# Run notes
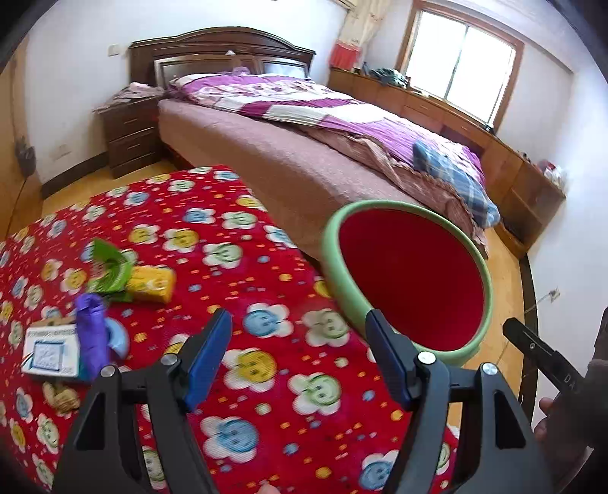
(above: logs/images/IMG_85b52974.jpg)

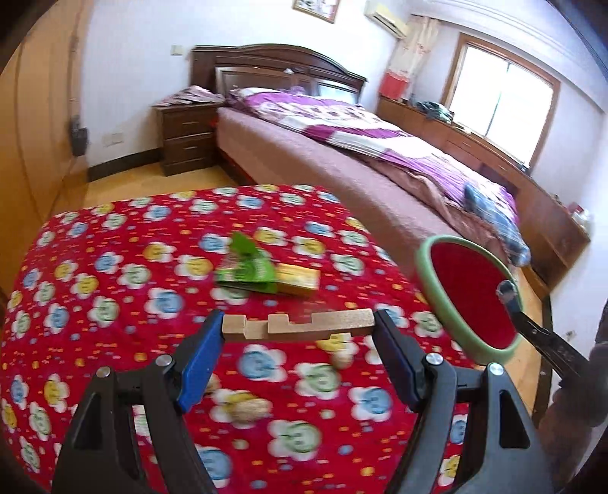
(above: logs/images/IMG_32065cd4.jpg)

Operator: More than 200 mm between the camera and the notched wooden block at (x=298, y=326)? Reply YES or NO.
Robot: NO
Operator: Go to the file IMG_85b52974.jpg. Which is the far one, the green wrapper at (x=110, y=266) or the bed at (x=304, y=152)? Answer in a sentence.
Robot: I'd go with the bed.
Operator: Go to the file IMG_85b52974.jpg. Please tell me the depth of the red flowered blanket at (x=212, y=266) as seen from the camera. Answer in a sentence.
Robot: It's roughly 218 mm from the lens.
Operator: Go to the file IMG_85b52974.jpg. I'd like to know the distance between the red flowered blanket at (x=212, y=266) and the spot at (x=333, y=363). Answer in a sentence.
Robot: It's about 143 mm.
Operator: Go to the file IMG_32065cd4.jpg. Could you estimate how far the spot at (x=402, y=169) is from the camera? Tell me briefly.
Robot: Depth: 825 mm.
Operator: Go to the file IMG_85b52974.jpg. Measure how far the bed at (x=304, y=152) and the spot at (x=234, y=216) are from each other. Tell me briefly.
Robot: roughly 558 mm
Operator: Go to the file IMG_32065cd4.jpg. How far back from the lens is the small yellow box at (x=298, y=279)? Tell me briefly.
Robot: Around 239 mm.
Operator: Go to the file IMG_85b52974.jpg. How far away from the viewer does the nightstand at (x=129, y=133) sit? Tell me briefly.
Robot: About 1101 mm.
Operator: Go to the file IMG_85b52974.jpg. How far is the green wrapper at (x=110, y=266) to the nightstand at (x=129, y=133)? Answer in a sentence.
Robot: That's roughly 1548 mm.
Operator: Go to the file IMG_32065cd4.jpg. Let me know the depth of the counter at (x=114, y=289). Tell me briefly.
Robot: About 192 mm from the camera.
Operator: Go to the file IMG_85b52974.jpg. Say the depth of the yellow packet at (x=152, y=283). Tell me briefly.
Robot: Somewhere near 172 mm.
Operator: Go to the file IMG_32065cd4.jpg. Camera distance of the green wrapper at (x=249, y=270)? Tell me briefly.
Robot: Approximately 250 mm.
